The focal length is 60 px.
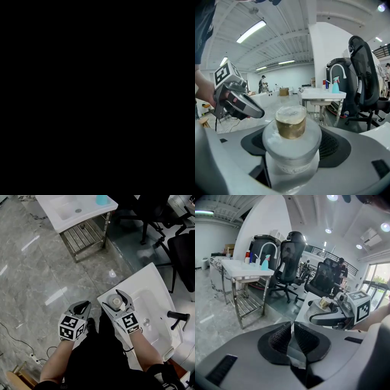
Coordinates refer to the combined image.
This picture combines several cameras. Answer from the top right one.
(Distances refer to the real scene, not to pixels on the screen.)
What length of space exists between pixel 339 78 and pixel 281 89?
193.98 inches

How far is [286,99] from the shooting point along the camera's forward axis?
3960 millimetres

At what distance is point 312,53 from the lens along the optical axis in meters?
2.991

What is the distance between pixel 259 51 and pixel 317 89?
362.5 cm

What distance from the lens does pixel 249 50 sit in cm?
201.8

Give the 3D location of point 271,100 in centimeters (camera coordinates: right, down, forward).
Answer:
(-120.8, 19.0, 324.0)

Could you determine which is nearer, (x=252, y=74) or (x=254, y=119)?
(x=254, y=119)

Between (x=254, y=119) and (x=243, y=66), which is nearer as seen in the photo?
(x=254, y=119)

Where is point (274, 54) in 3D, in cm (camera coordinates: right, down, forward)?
(-117.6, -276.7, 307.9)

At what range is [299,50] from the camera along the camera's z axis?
2.890m

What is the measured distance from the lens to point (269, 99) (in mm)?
3064

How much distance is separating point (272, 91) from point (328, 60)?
306.7cm

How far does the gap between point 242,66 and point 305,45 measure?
497.6cm

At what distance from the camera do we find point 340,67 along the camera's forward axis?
29.75 inches

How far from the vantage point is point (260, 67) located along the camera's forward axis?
4437 mm

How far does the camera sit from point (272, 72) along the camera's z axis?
5.322m

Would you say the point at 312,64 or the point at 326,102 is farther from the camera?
the point at 312,64

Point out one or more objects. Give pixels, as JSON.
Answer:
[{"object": "bottle", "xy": [291, 133]}]
